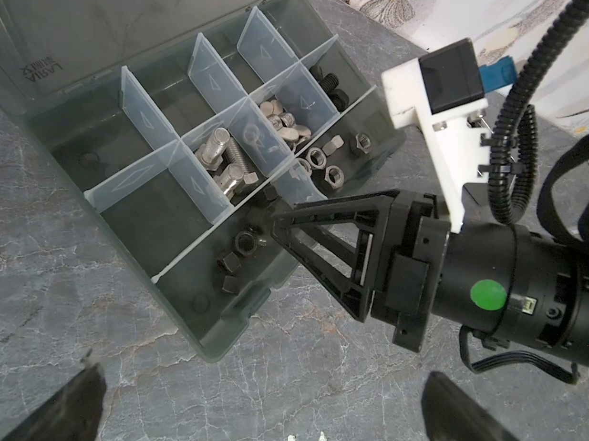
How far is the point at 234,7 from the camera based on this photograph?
0.342 meters

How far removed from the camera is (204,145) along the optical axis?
276mm

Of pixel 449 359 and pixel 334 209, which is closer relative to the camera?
pixel 334 209

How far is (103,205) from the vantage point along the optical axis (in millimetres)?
223

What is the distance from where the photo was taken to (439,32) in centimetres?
53.8

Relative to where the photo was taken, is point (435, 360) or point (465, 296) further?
point (435, 360)

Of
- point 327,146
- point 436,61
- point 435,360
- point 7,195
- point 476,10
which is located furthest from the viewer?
point 476,10

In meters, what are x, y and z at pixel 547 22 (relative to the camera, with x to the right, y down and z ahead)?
(0.388, -0.290, 0.524)

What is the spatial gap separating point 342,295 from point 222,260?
0.376 feet

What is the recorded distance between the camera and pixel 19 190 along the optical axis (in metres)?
0.213

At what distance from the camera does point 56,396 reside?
0.241 ft

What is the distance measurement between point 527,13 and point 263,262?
551 mm

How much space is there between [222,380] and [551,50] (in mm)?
269

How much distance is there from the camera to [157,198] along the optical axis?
0.260m

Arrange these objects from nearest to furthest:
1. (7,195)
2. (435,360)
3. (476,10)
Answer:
1. (7,195)
2. (435,360)
3. (476,10)

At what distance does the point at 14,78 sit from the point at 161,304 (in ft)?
0.605

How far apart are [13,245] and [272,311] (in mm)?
205

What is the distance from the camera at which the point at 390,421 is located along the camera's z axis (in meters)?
0.328

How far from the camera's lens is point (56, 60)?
229mm

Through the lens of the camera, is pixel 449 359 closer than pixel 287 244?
No

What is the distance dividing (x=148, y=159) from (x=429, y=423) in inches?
8.02

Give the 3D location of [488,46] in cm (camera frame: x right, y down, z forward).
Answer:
(32.2, -27.6, 56.1)

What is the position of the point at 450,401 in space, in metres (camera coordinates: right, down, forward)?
(0.038, 0.042, 0.087)
